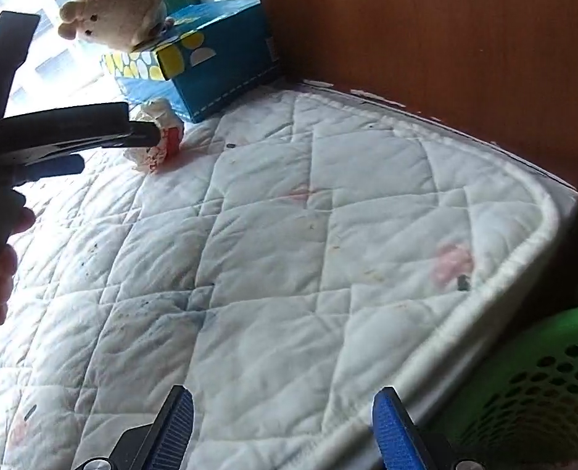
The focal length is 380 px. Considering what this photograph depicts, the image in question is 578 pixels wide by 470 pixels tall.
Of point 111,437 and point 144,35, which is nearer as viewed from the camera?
point 111,437

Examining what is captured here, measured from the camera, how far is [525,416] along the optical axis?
9.65 inches

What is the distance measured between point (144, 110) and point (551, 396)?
1.327ft

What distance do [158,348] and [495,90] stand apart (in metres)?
0.25

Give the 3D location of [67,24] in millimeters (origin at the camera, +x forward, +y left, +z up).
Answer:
(277, 205, 212)

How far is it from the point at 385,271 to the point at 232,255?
0.09 meters

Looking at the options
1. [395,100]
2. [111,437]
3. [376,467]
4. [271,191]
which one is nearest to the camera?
[376,467]

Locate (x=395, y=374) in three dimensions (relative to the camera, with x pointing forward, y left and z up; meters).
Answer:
(0.149, -0.046, -0.058)

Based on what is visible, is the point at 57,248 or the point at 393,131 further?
the point at 57,248

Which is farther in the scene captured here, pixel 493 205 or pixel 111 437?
pixel 493 205

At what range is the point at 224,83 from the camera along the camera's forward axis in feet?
1.16

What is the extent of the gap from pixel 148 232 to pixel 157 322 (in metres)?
0.09

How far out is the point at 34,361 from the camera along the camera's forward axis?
0.725 ft

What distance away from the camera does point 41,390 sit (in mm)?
201

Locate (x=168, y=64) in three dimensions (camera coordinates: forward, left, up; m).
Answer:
(0.306, 0.106, 0.157)

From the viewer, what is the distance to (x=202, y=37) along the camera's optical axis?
313 mm

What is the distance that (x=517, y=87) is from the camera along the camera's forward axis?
0.609 feet

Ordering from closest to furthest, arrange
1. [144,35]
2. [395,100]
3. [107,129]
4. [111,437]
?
[111,437] < [107,129] < [395,100] < [144,35]

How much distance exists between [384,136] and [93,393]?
25.5 centimetres

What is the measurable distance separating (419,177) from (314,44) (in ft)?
0.56

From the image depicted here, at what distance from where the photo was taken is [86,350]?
21.2 centimetres

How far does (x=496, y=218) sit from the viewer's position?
18.5 cm

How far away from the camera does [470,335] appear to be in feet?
0.50
